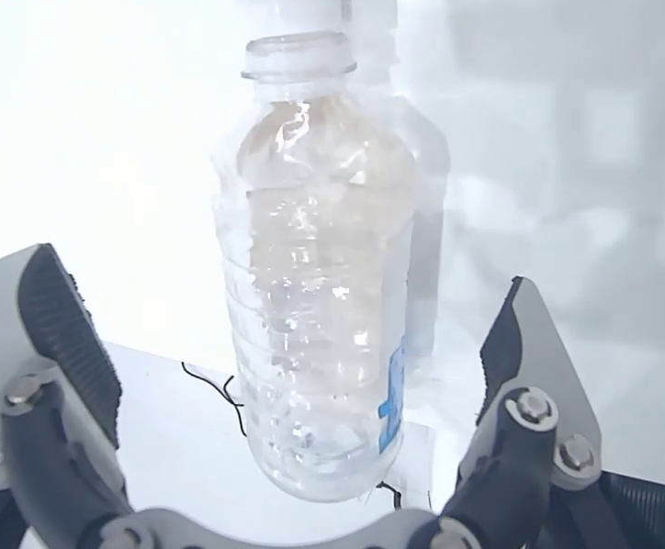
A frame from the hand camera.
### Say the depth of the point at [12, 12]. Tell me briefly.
The point at [12, 12] has a depth from the camera of 0.167 m.

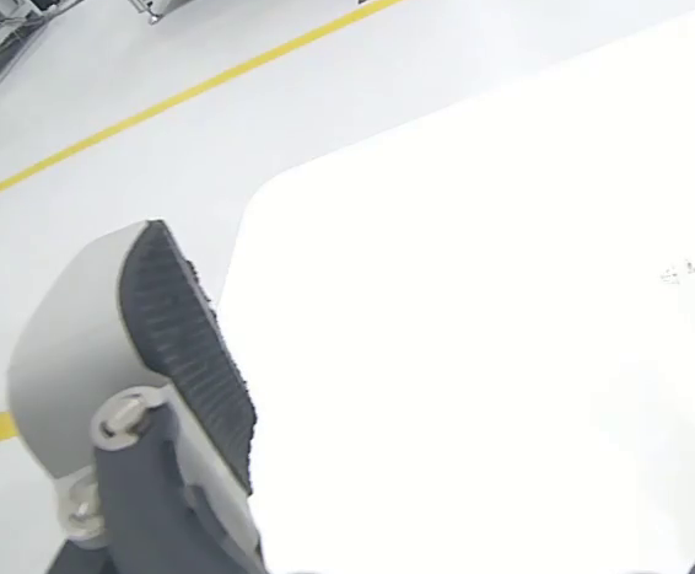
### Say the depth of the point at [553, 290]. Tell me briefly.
The point at [553, 290] has a depth from the camera of 0.406 m.

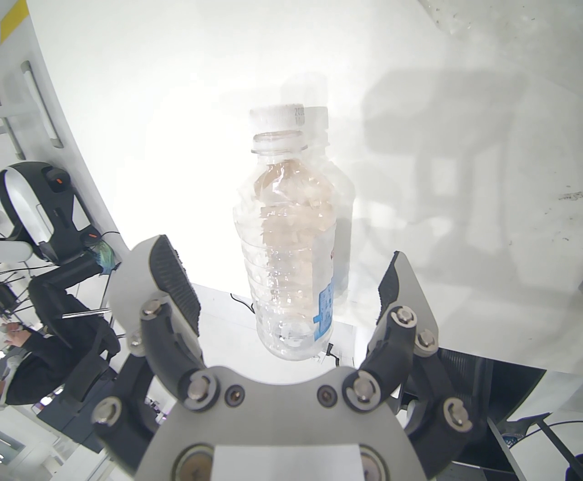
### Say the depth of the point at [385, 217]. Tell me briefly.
The point at [385, 217] has a depth from the camera of 0.150 m.

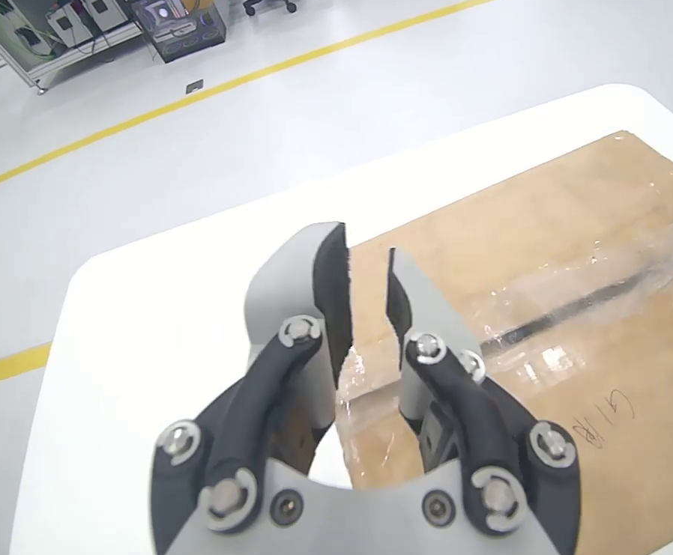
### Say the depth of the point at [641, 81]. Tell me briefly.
The point at [641, 81] has a depth from the camera of 1.252 m.

